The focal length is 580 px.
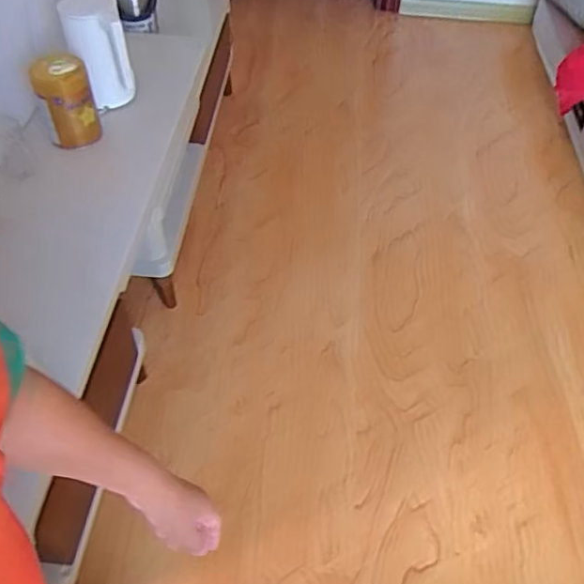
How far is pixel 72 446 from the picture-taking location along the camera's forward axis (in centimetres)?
49.8

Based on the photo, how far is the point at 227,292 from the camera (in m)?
1.716

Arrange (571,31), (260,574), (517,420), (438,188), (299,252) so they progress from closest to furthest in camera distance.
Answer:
(260,574), (517,420), (299,252), (438,188), (571,31)

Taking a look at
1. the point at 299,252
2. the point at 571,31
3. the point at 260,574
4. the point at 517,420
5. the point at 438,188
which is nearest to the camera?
the point at 260,574

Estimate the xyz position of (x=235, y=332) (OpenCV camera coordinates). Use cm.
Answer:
(-16.0, 11.5, 161.6)

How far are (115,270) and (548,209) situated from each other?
4.675ft

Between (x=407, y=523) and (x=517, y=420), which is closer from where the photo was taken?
(x=407, y=523)

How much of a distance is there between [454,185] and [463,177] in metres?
0.050

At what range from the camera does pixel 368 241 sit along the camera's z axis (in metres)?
1.870

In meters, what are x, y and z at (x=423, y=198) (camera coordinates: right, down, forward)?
(0.461, -0.327, 2.010)

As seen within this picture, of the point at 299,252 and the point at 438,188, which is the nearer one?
the point at 299,252

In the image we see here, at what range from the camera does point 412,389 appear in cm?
152.1

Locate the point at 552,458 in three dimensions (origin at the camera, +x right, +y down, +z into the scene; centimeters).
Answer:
(63.4, 40.5, 141.2)

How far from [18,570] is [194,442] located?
117.9cm

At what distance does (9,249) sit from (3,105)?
0.389m

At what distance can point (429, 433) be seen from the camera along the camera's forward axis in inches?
57.36

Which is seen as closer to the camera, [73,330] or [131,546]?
[131,546]

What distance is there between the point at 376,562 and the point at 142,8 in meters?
1.619

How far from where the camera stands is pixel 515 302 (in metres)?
1.733

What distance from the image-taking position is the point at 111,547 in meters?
1.230

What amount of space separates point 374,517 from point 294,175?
119.6 cm

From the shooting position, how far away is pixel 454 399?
4.970 feet

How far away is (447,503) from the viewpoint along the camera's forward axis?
1.346 metres
